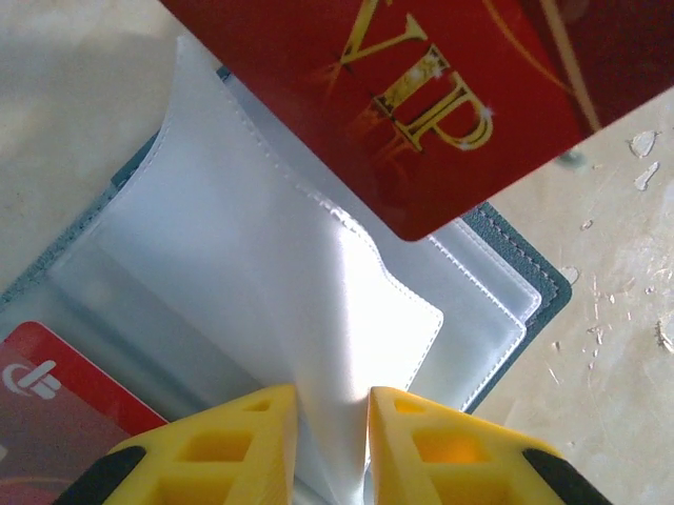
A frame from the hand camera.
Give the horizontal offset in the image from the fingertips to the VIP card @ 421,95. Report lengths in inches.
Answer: Right 0.5 inches
